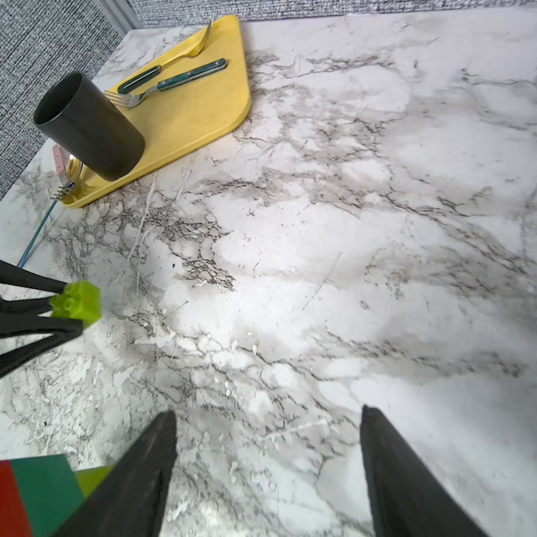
Prompt: Which vertical edge of the picture, right or left, is nearest to the yellow tray at x=182, y=118?
Response: left

Prompt: Suppose a robot drags the black mug a little to the right. Relative to the image, is that toward the centre or away from the centre?
Response: toward the centre

Prompt: If the centre marker had to be moved to sit on the black mug, should the marker go right or left?
Response: left

